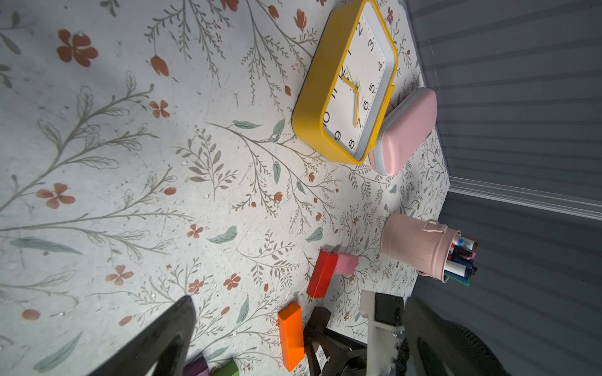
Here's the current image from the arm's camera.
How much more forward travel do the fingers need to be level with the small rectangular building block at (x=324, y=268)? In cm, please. It's 15.3 centimetres.
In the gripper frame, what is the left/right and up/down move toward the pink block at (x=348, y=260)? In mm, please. To line the gripper up with the pink block at (x=348, y=260) in its own frame, it should move 74 millimetres to the right and 155 millimetres down.
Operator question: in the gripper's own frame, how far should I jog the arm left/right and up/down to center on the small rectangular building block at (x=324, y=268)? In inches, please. You'd move 1.3 inches to the right and 5.4 inches down.
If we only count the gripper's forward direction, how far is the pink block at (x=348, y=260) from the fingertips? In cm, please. Approximately 18.4 centimetres.
